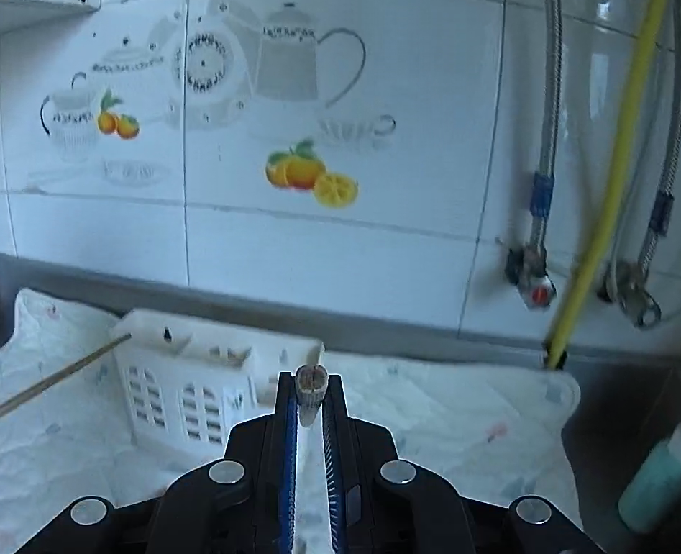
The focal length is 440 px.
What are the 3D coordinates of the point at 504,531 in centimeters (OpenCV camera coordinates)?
(3.0, 4.4, 6.4)

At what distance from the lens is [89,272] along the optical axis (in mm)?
547

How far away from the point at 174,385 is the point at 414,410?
27.5 centimetres

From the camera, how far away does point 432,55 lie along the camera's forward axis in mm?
386

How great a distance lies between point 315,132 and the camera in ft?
1.43

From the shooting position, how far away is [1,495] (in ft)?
1.01

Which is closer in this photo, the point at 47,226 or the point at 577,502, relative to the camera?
the point at 577,502

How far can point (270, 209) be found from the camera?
1.561 ft

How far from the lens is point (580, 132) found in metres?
0.39

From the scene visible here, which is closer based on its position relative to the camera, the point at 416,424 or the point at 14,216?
the point at 416,424

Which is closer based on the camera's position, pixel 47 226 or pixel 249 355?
pixel 249 355

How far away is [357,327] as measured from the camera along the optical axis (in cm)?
49.8

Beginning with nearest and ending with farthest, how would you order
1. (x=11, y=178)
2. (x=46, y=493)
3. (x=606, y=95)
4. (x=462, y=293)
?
(x=46, y=493), (x=606, y=95), (x=462, y=293), (x=11, y=178)

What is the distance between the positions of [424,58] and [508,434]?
427 mm

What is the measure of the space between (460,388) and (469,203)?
0.20 m

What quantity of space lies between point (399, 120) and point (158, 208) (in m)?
0.30

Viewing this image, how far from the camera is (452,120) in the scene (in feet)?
1.34

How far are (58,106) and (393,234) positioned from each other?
456 millimetres

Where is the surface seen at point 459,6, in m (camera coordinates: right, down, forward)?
(0.121, -0.260, 0.362)

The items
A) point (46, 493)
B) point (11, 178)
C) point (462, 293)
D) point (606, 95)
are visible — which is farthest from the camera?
point (11, 178)

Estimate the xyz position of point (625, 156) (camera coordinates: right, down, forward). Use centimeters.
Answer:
(26.8, -11.0, 34.0)

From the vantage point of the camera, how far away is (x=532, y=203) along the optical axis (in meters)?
0.40

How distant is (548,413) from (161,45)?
0.62 meters
